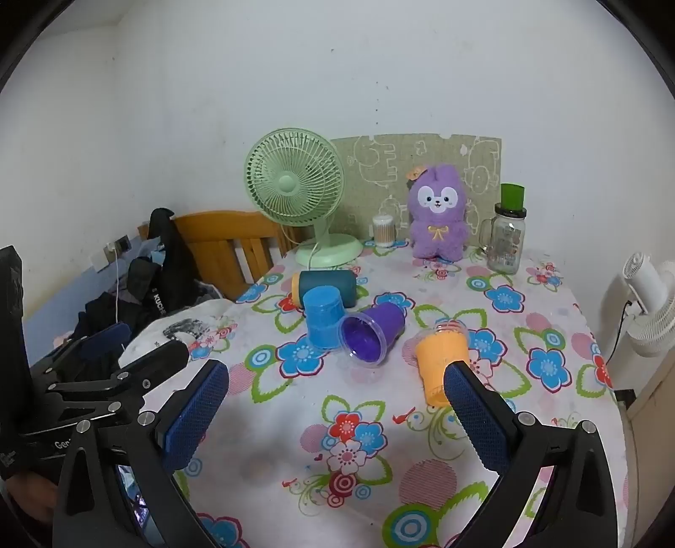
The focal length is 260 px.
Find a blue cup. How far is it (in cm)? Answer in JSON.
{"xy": [322, 317], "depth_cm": 34.9}
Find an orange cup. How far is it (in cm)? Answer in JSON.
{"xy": [440, 363], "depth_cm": 26.1}
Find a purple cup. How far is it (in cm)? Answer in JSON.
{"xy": [371, 333], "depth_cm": 34.7}
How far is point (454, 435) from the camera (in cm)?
23.2
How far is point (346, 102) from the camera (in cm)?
52.7
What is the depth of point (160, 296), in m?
0.84
